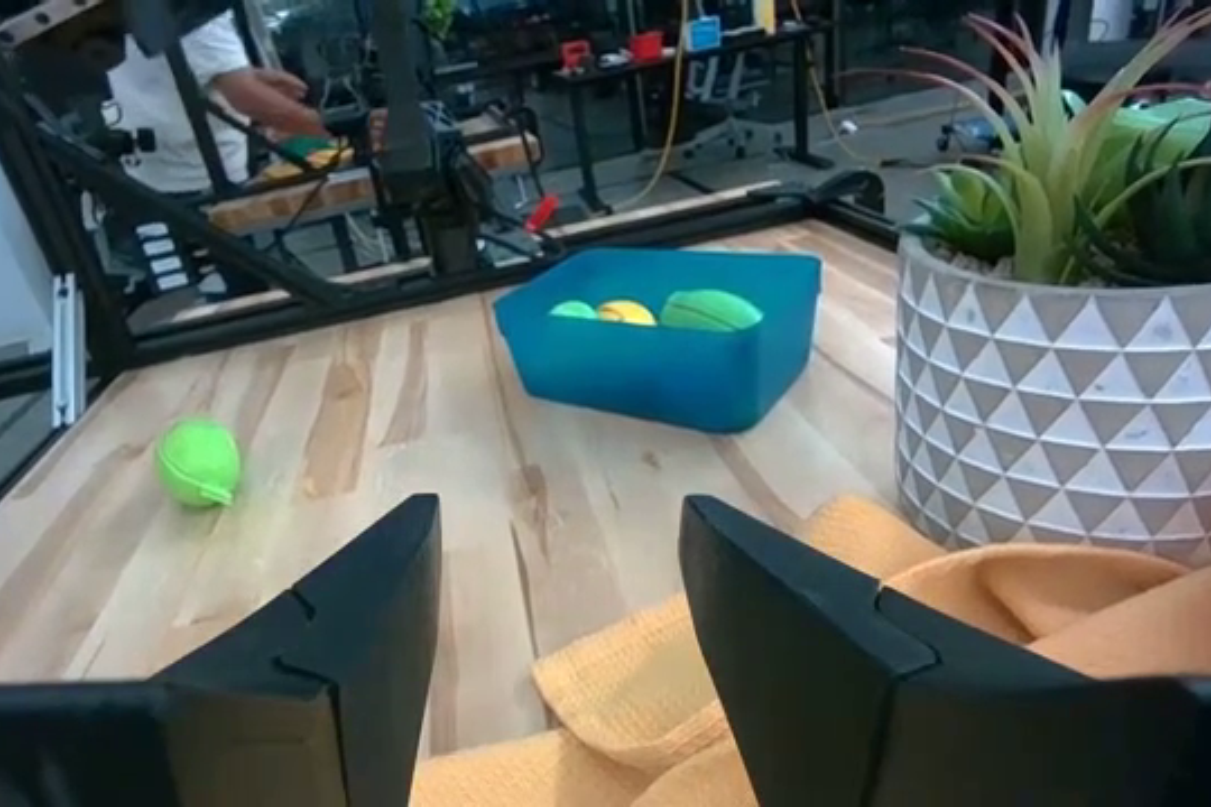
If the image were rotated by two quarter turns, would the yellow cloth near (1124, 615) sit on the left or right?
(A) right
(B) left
B
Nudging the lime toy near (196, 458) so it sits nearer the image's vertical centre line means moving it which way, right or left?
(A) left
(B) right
B
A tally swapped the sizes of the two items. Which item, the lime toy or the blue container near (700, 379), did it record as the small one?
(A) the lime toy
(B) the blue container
B
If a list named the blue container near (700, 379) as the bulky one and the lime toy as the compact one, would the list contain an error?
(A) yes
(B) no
B
